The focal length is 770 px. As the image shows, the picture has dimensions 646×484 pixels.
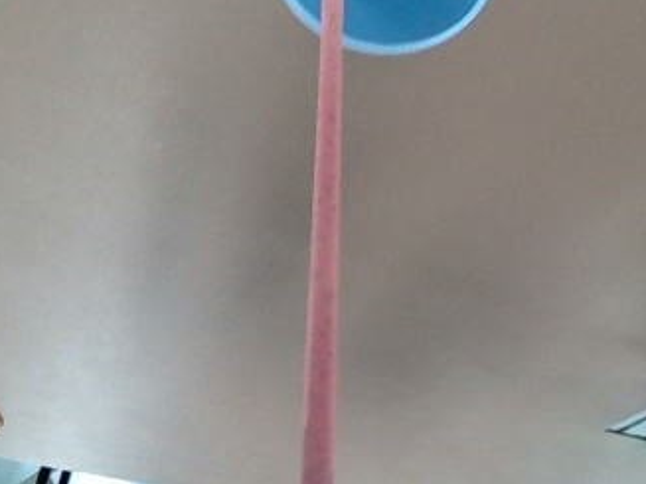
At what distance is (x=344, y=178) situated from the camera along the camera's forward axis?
529 millimetres

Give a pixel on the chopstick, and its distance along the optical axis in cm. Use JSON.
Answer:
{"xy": [323, 247], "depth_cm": 18.0}

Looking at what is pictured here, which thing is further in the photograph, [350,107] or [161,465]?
[161,465]

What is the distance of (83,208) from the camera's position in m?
0.599

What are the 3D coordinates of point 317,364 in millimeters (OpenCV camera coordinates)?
(-1, 26, 160)

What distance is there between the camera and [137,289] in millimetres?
696

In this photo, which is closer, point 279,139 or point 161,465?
point 279,139

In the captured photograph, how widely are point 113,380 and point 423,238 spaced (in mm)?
471

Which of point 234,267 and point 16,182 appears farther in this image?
point 234,267

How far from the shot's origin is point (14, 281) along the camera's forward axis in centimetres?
71.3

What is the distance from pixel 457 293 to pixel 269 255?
0.160m

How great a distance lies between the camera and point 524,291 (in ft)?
2.039

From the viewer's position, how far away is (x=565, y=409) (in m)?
0.813

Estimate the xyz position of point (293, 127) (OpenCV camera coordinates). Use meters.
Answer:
(-0.018, -0.073, 0.493)

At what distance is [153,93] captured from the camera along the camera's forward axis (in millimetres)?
484

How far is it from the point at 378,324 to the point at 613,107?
0.321 meters

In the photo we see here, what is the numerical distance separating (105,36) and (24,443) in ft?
2.806

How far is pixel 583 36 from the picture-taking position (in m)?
0.404
